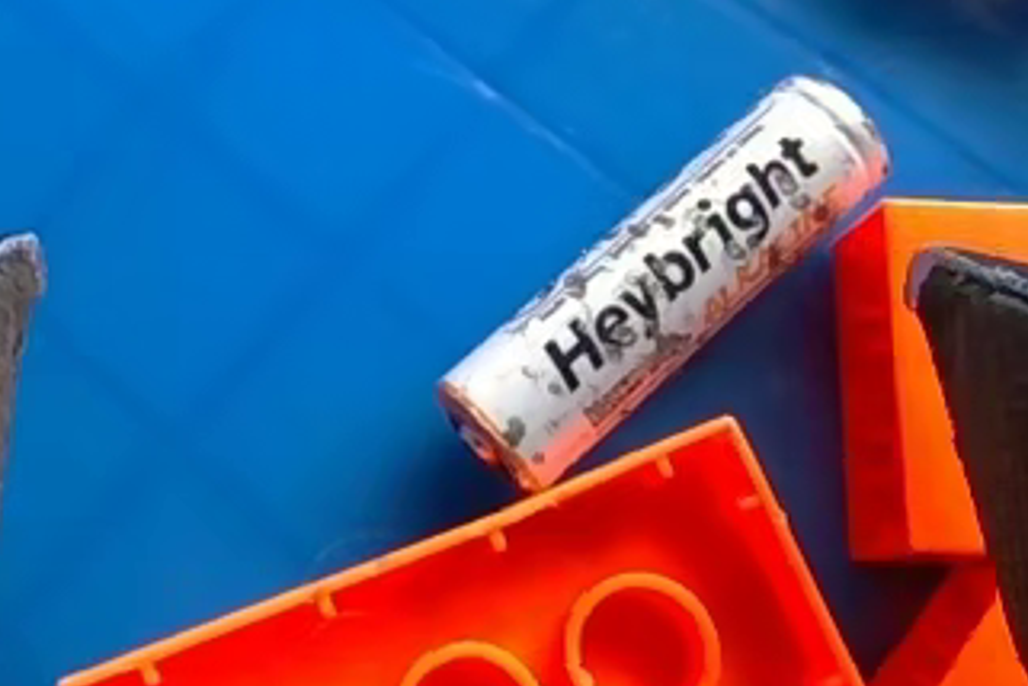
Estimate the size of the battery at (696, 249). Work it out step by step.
Actual span ≈ 5.1 cm
Opposite edges: (475, 451), (856, 103)
Span in the image = sqrt((856 - 475)^2 + (451 - 103)^2) = 516 px
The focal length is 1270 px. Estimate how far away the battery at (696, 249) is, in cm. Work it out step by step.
Depth = focal length * actual span / span in the image = 1270 * 5.1 / 516 = 12.6 cm
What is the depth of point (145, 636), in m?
0.125
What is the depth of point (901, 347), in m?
0.119
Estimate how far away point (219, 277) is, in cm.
13.8
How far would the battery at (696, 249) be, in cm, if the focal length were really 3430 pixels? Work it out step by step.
Depth = focal length * actual span / span in the image = 3430 * 5.1 / 516 = 33.9 cm
